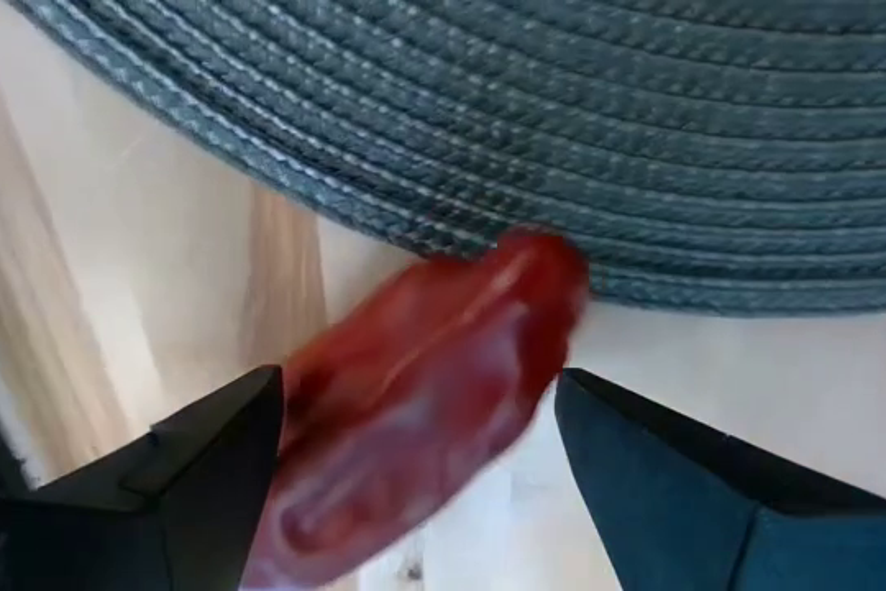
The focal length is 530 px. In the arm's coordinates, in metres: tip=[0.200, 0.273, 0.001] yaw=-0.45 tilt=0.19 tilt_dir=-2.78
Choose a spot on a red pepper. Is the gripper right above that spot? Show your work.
Red pepper: at (417, 383)
Going straight down, the gripper lands at: (431, 392)
Error right in the picture ≈ -0.002 m
Error up in the picture ≈ 0.009 m
Picture right, in the arm's axes = (cos(yaw), sin(yaw)) = (cos(-0.45), sin(-0.45)) = (0.900, -0.435)
Picture up, in the arm's axes = (-sin(yaw), cos(yaw)) = (0.435, 0.900)
Move = error right * picture right + error up * picture up = -0.002 * (0.900, -0.435) + 0.009 * (0.435, 0.900) = (0.002, 0.009) m
Goal = tip + move = (0.200, 0.273) + (0.002, 0.009) = (0.202, 0.282) m
Length of the move = sqrt(0.002^2 + 0.009^2) = 0.009 m
Lined up (within 0.02 m)? 0.009 < 0.02, so yes
